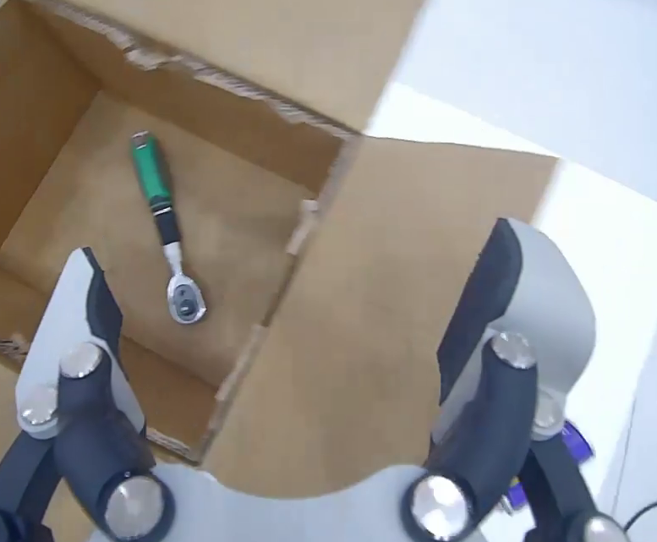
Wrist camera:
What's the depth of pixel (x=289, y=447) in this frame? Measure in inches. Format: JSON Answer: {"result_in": 9.6}
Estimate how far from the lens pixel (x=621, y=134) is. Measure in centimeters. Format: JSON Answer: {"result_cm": 113.2}
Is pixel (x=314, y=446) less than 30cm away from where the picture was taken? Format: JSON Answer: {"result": true}
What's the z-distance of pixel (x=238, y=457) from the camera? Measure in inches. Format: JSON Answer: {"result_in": 10.0}
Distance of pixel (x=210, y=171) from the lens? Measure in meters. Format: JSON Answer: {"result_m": 0.414}
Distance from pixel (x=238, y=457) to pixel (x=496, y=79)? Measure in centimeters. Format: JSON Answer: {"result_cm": 120.2}
